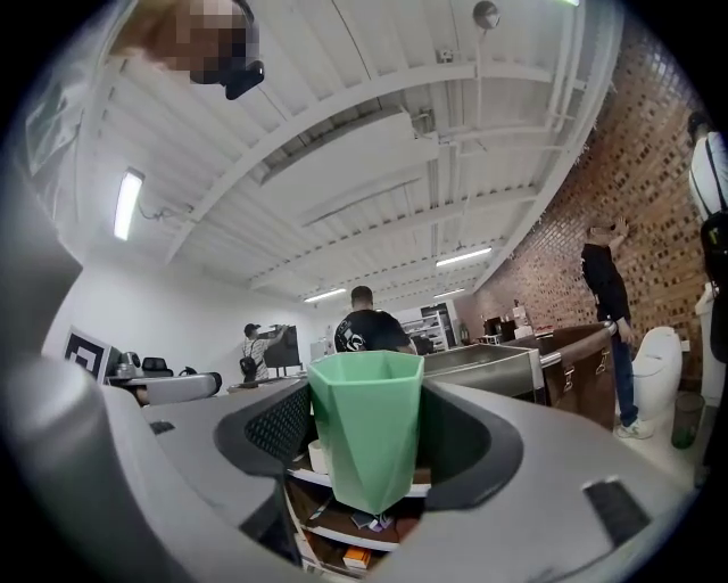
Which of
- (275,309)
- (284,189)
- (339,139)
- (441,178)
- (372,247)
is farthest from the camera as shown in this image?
(275,309)

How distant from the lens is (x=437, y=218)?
2.429 metres

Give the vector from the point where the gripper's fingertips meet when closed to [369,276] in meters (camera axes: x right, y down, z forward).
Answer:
(0.070, -0.501, 4.483)

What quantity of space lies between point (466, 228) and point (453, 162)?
5.691ft

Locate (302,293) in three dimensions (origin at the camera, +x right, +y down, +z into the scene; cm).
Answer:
(-191.3, 1.3, 488.5)

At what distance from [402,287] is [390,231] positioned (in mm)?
2688

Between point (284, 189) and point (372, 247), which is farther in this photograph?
point (372, 247)

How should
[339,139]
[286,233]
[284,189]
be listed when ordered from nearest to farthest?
[339,139], [284,189], [286,233]

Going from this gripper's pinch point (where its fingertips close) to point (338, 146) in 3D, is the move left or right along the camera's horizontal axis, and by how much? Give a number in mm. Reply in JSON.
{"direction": "left", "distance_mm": 219}

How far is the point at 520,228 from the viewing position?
2.663m

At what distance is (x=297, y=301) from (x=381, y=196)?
4016 millimetres

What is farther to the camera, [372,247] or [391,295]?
[391,295]

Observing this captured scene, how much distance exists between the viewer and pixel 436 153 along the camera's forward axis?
121.8cm

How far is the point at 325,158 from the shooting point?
119.8 cm

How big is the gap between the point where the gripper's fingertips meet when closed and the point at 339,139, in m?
1.578

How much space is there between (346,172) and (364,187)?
27.7cm

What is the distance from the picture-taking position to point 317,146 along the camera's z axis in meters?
1.124

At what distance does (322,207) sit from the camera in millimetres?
1753

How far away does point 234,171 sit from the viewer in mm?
1197

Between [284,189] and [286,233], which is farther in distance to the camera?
[286,233]

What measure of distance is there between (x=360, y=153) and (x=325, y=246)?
1.928m

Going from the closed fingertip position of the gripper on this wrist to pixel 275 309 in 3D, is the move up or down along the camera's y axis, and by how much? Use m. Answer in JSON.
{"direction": "down", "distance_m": 0.379}

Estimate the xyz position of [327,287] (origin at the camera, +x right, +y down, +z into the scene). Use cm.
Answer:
(-111.2, -14.7, 472.2)

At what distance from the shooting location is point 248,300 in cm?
353.1

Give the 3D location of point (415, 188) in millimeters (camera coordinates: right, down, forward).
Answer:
(651, -1388, 2034)

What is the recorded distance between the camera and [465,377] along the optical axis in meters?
0.283

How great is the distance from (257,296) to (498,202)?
5.265 meters
